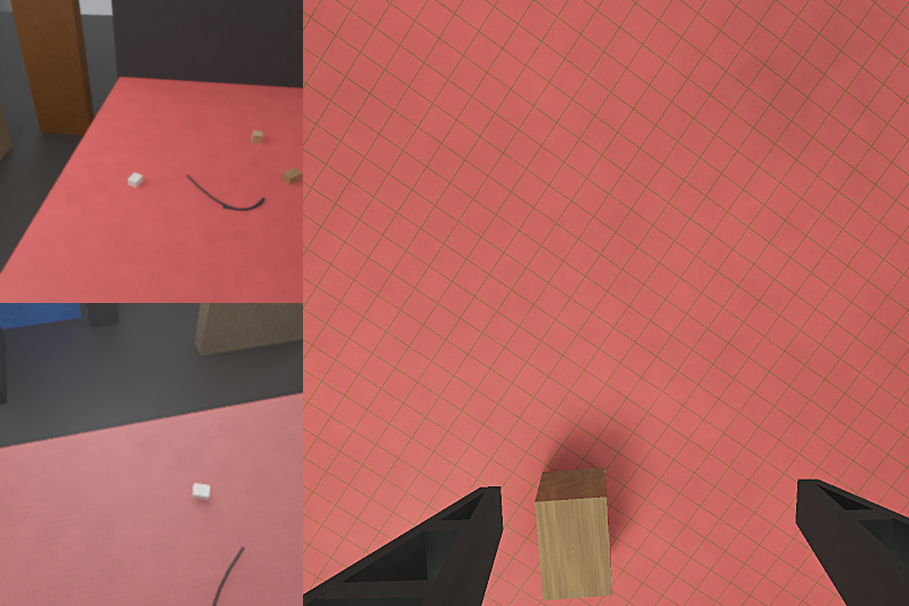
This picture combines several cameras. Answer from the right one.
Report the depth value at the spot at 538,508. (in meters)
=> 0.160 meters.
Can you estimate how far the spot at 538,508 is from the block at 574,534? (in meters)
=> 0.018 meters.
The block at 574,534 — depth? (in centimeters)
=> 16.1 centimeters.
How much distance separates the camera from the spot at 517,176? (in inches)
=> 6.6 inches.
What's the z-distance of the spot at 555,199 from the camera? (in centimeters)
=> 17.0 centimeters.
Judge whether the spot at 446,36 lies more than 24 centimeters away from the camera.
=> No.
